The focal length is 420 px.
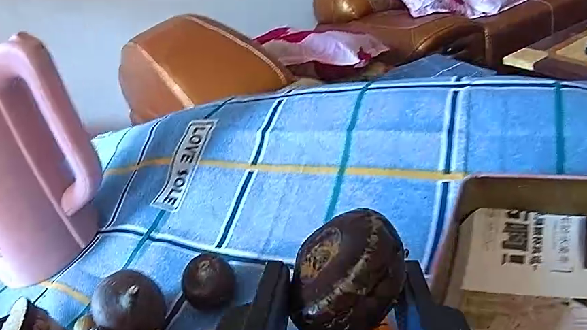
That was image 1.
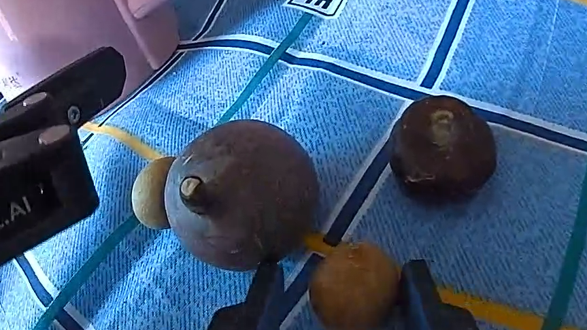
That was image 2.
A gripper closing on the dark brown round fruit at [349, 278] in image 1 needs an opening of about 0.037 meters.
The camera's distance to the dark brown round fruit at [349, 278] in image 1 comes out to 0.098 meters.
